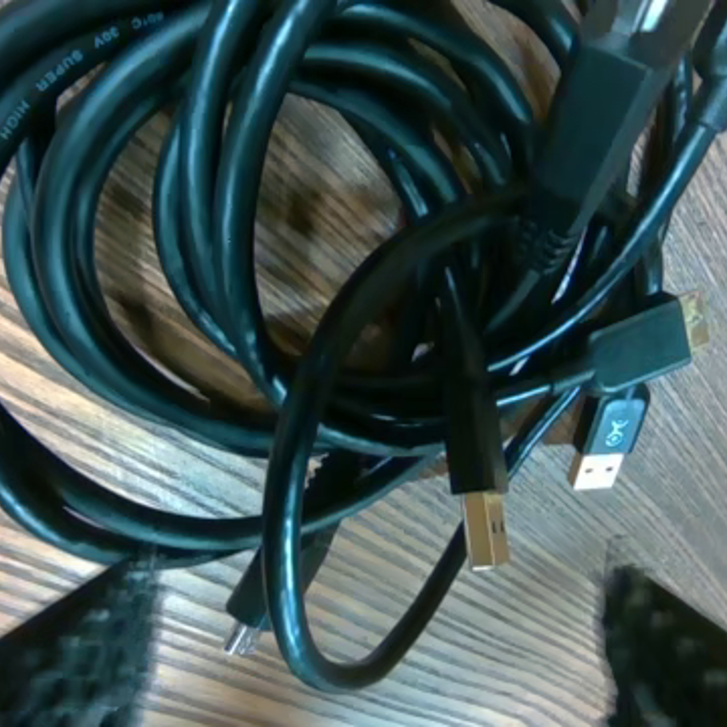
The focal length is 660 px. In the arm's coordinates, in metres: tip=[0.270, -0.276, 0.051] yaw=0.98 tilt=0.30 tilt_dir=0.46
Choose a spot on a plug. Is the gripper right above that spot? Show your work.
Plug: pixel (612, 414)
Where the gripper would land: (339, 459)
Gap right in the image ≈ 0.071 m
Gap up in the image ≈ -0.020 m, after correcting for the viewing angle (in raw pixels, the point is above the landing spot)
Image right, in the arm's axes = (cos(yaw), sin(yaw)) = (cos(0.98), sin(0.98)) = (0.557, 0.830)
Image up, in the arm's axes = (-sin(yaw), cos(yaw)) = (-0.830, 0.557)
Move = gap right × image right + gap up × image up = 0.071 × (0.557, 0.830) + (-0.020) × (-0.830, 0.557) = (0.056, 0.048) m
Goal = tip + move = (0.270, -0.276) + (0.056, 0.048) = (0.326, -0.228) m
Distance to move = √(0.056² + 0.048²) = 0.074 m
Lined up (within 0.02 m)? 0.074 ≥ 0.02, so no
